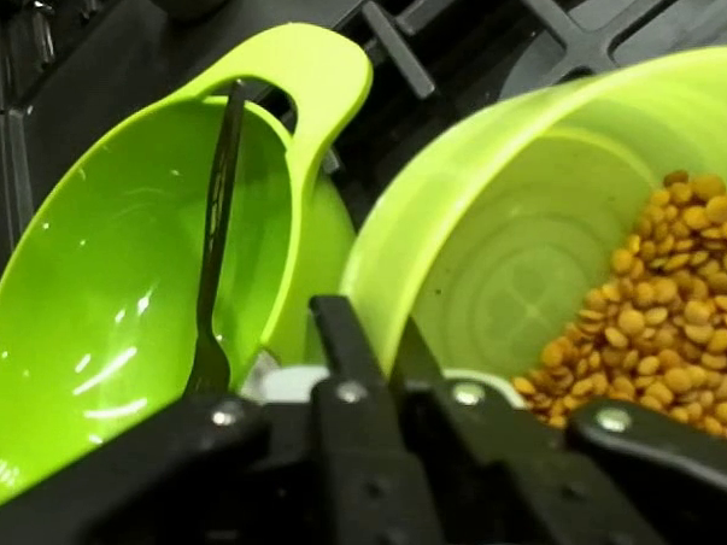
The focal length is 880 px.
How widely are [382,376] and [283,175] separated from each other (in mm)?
251

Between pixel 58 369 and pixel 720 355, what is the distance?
0.885 feet

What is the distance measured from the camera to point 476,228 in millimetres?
213

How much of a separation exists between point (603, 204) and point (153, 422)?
5.57 inches

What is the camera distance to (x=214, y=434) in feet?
0.370

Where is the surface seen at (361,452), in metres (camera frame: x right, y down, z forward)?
(-0.001, 0.021, 0.106)

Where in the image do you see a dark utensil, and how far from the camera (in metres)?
(220, 233), 0.359 metres

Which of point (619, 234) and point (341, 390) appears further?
point (619, 234)

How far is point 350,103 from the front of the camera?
0.312 m

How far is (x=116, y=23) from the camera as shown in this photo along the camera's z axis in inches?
25.70

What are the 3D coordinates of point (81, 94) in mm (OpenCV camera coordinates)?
(-212, -135, 643)

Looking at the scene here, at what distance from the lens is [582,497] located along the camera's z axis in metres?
0.103

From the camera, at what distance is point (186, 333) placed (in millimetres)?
395

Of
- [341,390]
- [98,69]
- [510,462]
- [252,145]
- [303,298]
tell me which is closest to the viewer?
[510,462]

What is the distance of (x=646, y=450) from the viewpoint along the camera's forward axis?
0.123m

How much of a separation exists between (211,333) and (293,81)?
11.4cm

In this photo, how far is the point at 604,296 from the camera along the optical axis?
226 mm

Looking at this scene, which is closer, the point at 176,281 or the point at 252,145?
the point at 252,145
